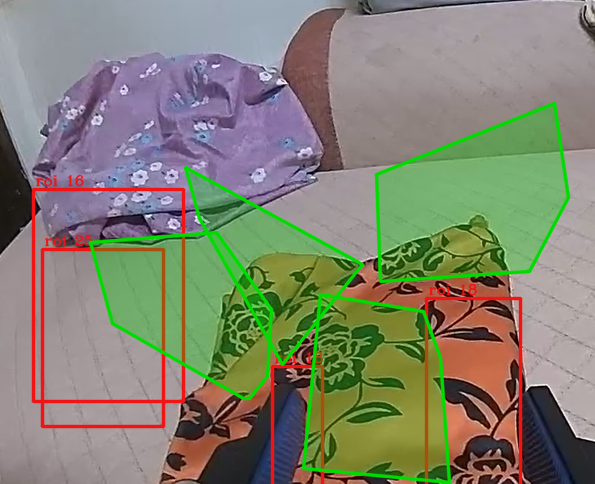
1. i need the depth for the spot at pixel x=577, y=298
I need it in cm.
39.3
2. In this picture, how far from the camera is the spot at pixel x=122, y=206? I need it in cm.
64.0
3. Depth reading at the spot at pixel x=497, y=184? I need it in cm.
60.2
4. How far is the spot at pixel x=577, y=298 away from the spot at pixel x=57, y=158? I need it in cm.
88.5
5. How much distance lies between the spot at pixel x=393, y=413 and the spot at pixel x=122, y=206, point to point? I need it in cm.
51.3
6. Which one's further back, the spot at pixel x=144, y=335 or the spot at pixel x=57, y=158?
spot at pixel x=57, y=158
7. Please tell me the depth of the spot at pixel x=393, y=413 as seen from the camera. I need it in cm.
22.7
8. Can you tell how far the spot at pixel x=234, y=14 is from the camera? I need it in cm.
95.9
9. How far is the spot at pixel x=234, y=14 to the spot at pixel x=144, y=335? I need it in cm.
71.7
